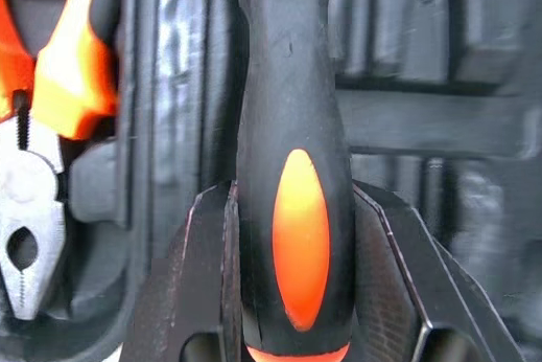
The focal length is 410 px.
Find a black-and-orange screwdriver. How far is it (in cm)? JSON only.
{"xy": [289, 133], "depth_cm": 7.9}
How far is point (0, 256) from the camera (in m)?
0.112
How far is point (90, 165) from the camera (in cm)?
10.9
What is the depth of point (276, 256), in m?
0.078
